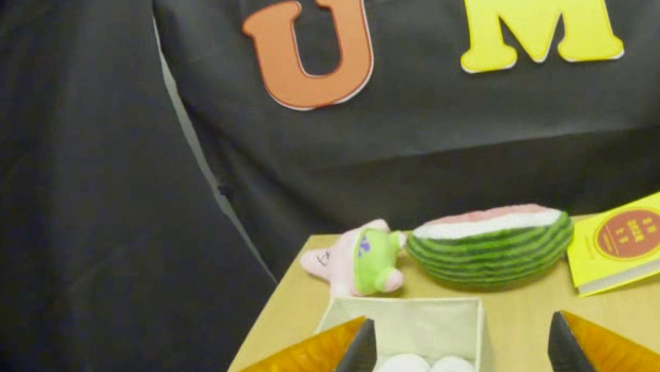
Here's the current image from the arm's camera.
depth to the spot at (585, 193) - 20.2 in
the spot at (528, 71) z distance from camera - 18.5 in
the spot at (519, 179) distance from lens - 21.9 in
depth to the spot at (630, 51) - 14.4 in
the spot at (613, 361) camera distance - 2.6 in
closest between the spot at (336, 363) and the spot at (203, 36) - the spot at (336, 363)
